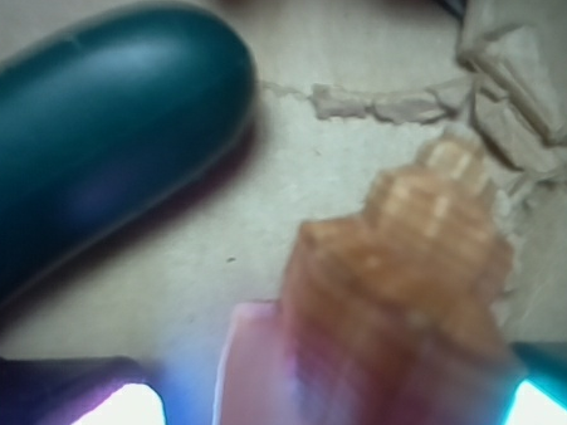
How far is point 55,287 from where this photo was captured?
67mm

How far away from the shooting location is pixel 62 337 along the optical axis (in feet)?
0.21

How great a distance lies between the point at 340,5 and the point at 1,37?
0.200 ft

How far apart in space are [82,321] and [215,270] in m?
0.02

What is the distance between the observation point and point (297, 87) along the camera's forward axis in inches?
2.73

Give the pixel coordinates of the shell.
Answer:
[405,272]

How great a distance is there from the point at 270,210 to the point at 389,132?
23mm

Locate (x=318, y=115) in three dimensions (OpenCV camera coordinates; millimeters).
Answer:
(6, -16, 68)

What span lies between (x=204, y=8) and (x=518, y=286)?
2.74 inches

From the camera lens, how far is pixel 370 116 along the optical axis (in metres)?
0.07

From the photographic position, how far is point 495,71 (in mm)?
66

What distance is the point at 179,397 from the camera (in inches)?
2.49

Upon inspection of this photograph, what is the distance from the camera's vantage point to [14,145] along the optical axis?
0.176 ft

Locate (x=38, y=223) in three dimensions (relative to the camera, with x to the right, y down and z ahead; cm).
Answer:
(-3.4, 0.1, 5.8)

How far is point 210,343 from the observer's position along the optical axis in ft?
0.21
